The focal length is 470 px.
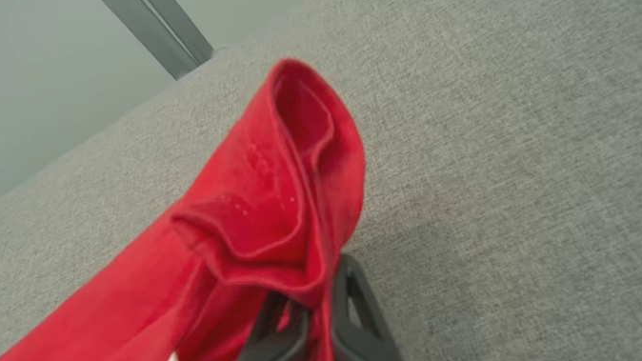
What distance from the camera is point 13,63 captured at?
22.48 inches

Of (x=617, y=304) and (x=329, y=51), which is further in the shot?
(x=329, y=51)

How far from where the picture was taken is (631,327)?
119mm

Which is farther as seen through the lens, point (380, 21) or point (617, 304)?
point (380, 21)

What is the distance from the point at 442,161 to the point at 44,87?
1.937 ft

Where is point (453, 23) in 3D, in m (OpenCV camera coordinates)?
(0.062, -0.073, 0.229)

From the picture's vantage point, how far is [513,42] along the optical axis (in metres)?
0.20

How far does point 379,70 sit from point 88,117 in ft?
1.75

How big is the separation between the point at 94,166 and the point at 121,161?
0.03 metres

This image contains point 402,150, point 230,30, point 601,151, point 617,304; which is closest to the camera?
point 617,304

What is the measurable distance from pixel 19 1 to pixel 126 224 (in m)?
0.43

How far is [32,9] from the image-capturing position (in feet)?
1.78

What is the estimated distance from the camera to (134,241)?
0.713 feet

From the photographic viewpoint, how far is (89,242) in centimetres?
25.5

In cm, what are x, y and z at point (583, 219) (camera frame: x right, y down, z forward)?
(7.9, 1.2, 14.1)

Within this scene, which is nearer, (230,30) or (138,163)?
(138,163)

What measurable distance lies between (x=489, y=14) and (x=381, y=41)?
0.170ft

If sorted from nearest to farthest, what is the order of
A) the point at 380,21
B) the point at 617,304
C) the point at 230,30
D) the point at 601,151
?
the point at 617,304 → the point at 601,151 → the point at 380,21 → the point at 230,30

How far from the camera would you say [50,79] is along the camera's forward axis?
59.3 centimetres

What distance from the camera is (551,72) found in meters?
0.18

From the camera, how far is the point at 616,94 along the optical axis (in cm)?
16.4

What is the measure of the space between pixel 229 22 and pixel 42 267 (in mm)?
422

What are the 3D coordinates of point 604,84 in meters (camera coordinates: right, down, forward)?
(0.099, -0.033, 0.169)
